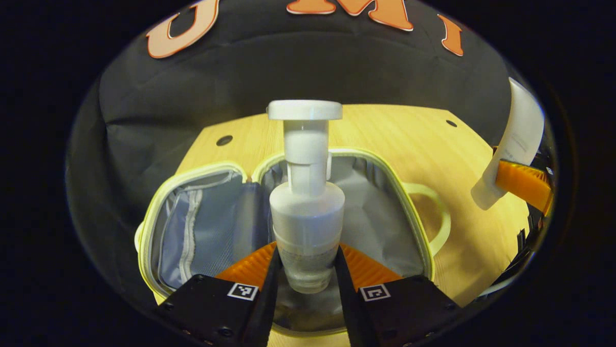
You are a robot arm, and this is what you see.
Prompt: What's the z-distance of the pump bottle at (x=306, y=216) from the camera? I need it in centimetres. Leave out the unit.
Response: 8.5

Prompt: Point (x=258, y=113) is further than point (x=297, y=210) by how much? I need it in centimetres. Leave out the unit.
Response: 46.3

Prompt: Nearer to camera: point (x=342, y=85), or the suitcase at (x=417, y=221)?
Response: suitcase at (x=417, y=221)

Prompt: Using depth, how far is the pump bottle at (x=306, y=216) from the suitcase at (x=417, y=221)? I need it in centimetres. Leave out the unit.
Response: 18.5

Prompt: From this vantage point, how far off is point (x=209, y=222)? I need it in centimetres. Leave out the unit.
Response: 25.2

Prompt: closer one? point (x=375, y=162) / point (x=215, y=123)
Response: point (x=375, y=162)

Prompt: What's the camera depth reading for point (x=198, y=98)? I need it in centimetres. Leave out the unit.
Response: 41.6

